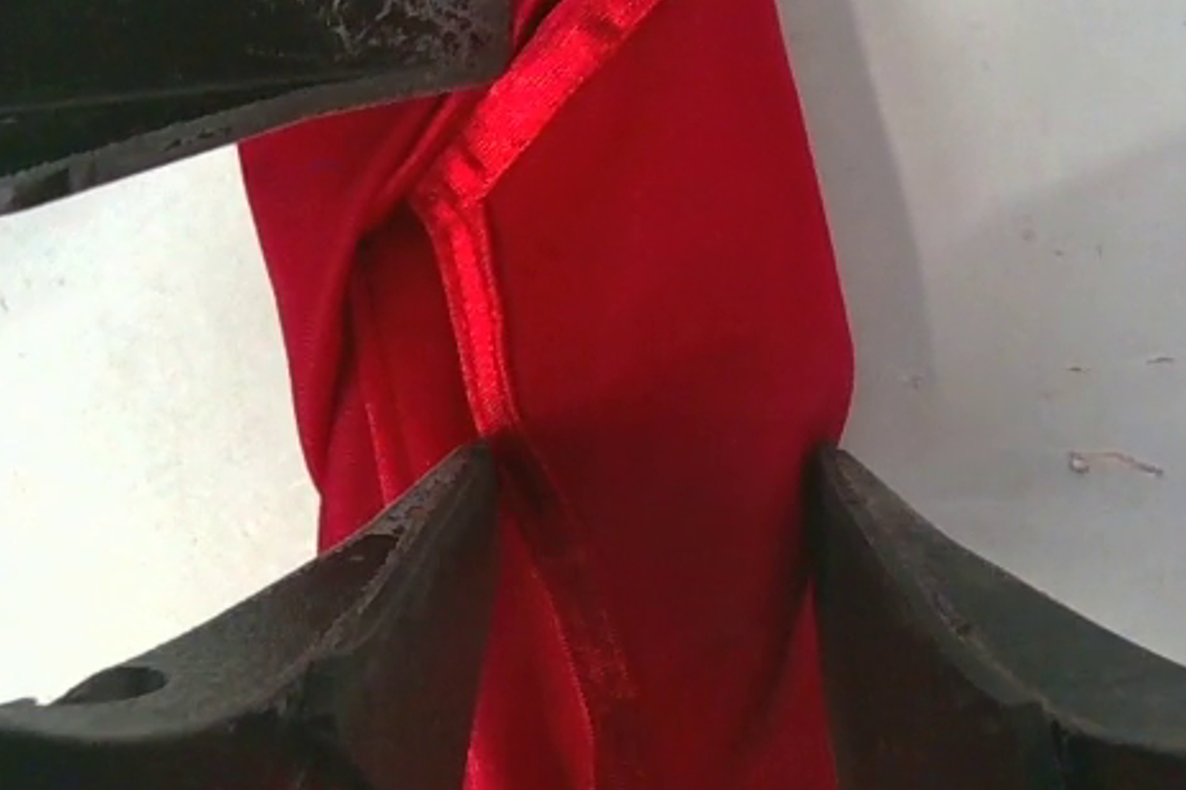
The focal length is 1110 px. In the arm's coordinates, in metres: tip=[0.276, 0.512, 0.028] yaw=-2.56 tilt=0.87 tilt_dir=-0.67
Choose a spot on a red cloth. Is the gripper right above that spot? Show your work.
Red cloth: pixel (550, 246)
Where the gripper would land: (649, 468)
Gap right in the image ≈ -0.010 m
Gap up in the image ≈ 0.030 m
Image right, in the arm's axes = (cos(yaw), sin(yaw)) = (cos(-2.56), sin(-2.56)) = (-0.836, -0.549)
Image up, in the arm's axes = (-sin(yaw), cos(yaw)) = (0.549, -0.836)
Move = gap right × image right + gap up × image up = -0.010 × (-0.836, -0.549) + 0.030 × (0.549, -0.836) = (0.025, -0.020) m
Target = tip + move = (0.276, 0.512) + (0.025, -0.020) = (0.301, 0.492) m
Length of the move = √(0.025² + (-0.020)²) = 0.032 m
Lined up (within 0.02 m)? 0.032 ≥ 0.02, so no
